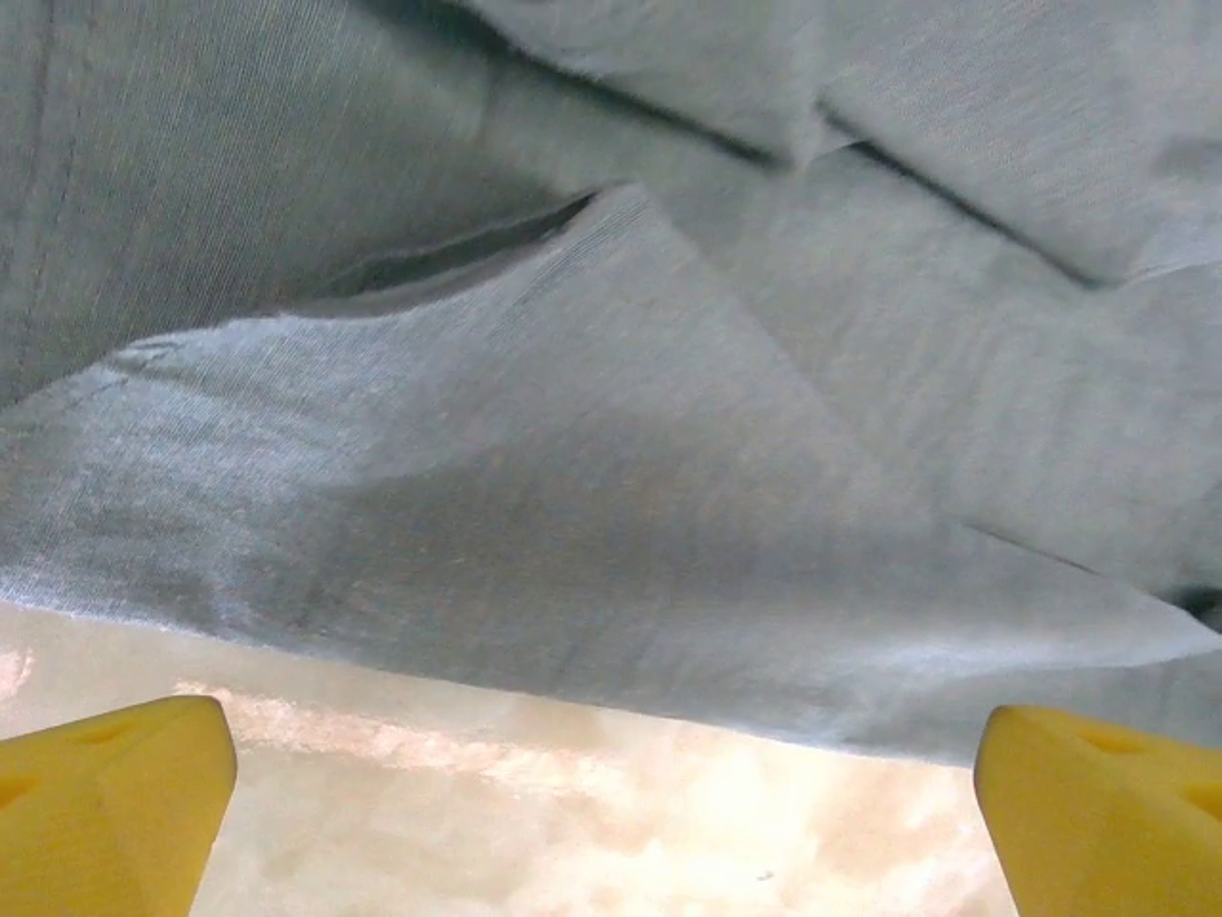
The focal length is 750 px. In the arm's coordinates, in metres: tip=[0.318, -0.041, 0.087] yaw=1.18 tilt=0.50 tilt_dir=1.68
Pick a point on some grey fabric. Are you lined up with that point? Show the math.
Grey fabric: pixel (548, 476)
Where the gripper would land: (452, 556)
Gap right in the picture ≈ 0.022 m
Gap up in the picture ≈ 0.015 m
Picture right, in the arm's axes = (cos(yaw), sin(yaw)) = (cos(1.18), sin(1.18)) = (0.381, 0.925)
Picture up, in the arm's axes = (-sin(yaw), cos(yaw)) = (-0.925, 0.381)
Move = gap right · picture right + gap up · picture up = 0.022 · (0.381, 0.925) + 0.015 · (-0.925, 0.381) = (-0.005, 0.026) m
New position = tip + move = (0.318, -0.041) + (-0.005, 0.026) = (0.313, -0.015) m
Length of the move = √((-0.005)² + 0.026²) = 0.026 m
Lined up (within 0.02 m)? 0.026 ≥ 0.02, so no
